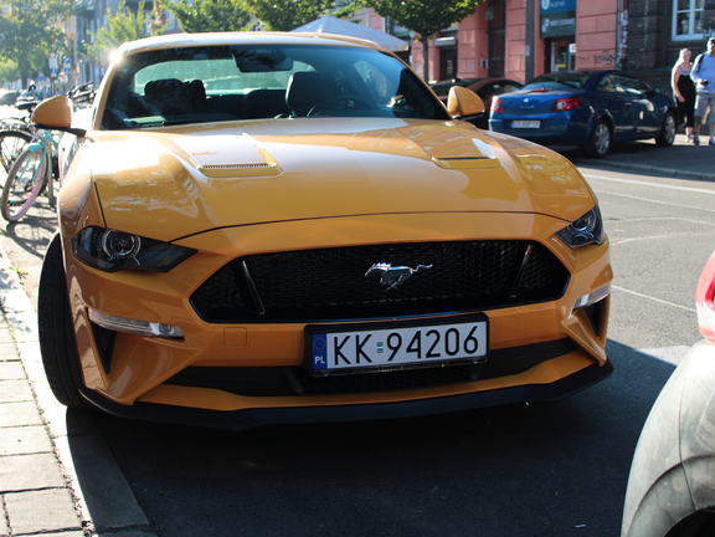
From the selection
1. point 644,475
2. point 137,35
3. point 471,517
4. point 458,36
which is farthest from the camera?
point 137,35

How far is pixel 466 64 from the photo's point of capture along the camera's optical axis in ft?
92.4

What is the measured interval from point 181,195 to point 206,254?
29 centimetres

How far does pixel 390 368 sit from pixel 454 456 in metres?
0.53

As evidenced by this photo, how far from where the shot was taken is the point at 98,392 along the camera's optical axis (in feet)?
8.91

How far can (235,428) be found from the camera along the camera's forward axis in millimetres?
2535

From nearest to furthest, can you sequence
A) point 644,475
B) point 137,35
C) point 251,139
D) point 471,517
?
point 644,475 < point 471,517 < point 251,139 < point 137,35

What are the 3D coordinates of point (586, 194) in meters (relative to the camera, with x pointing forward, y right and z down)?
(3.09, 0.83, -0.27)

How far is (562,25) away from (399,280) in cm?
2269

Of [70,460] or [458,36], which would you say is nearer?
[70,460]

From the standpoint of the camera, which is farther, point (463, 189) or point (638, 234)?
point (638, 234)

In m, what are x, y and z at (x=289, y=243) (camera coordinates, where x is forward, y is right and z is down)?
(2.54, -0.20, -0.08)

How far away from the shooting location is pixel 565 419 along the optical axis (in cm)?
329

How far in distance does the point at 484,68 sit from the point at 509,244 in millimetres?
26044

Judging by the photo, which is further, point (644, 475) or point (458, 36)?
point (458, 36)

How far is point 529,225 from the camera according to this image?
9.09 feet

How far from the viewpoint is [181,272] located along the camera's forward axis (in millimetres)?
2546

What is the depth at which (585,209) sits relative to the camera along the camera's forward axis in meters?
2.99

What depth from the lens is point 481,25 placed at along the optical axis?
27496 mm

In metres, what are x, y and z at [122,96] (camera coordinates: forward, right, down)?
(4.04, -1.12, -0.82)

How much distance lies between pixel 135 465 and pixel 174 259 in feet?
2.58

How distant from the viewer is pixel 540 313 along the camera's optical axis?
274cm

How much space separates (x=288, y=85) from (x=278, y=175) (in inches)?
61.3
